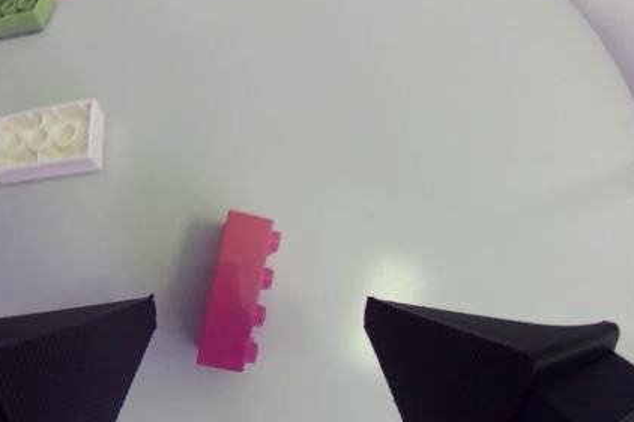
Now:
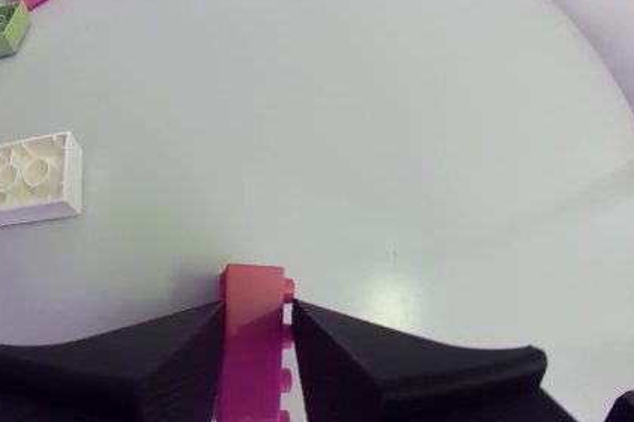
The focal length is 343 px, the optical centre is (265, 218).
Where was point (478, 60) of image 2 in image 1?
[475, 47]
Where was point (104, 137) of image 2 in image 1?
[124, 105]
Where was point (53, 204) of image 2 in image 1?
[78, 161]
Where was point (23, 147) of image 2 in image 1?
[53, 113]
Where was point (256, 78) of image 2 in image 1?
[260, 57]
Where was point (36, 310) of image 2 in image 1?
[58, 252]
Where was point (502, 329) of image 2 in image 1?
[479, 297]
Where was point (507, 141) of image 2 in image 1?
[496, 124]
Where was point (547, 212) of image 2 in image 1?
[534, 194]
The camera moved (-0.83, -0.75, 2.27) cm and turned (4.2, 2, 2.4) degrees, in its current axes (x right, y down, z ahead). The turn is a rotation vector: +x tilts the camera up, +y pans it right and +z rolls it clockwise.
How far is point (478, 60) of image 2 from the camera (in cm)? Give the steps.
Same point in image 1: (475, 47)
Lens distortion: too large to triangulate
Depth by eye ~ 21.5 cm
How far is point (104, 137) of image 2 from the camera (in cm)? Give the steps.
Same point in image 1: (124, 105)
Lens distortion: too large to triangulate
Depth by eye ~ 14.7 cm
